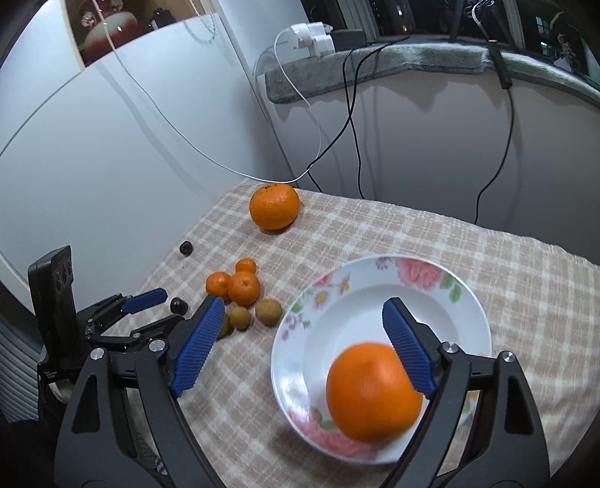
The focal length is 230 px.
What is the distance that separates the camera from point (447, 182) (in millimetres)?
357

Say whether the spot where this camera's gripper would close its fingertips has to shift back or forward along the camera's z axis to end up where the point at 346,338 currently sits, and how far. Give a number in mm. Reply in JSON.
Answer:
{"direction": "forward", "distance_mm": 64}

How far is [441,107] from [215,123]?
1.383 feet

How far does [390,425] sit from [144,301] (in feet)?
0.864

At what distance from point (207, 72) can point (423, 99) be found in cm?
40.6

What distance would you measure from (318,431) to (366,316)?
0.111 meters

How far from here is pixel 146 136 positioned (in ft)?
1.022

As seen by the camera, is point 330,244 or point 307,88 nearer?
point 330,244

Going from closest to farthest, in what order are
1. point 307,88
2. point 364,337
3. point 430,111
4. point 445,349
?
point 445,349, point 364,337, point 430,111, point 307,88

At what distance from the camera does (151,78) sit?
0.275 m

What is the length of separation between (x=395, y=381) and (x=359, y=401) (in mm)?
26

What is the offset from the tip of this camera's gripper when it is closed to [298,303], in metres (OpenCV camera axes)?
(-0.004, 0.024, 0.075)

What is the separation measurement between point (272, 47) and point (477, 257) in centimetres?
59.0

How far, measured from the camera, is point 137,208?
33.5cm

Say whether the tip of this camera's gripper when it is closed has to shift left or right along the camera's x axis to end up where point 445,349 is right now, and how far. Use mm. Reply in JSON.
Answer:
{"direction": "right", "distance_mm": 52}

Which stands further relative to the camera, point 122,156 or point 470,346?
point 122,156

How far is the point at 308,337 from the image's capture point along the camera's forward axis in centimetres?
19.3

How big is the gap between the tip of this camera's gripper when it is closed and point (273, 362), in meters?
0.083

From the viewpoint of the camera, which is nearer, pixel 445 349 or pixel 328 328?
pixel 445 349

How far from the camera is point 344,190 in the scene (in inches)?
21.59

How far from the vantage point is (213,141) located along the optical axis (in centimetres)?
42.2

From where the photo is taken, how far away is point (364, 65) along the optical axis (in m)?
0.284

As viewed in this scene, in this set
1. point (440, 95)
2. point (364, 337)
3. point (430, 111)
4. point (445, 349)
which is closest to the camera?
point (445, 349)

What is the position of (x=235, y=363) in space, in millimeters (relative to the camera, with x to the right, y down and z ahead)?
(-69, 132, 210)

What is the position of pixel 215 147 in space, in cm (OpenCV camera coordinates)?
(-17.9, -18.6, 43.1)

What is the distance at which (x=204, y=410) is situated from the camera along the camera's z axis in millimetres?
176

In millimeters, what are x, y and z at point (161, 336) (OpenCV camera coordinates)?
(-119, 85, 158)
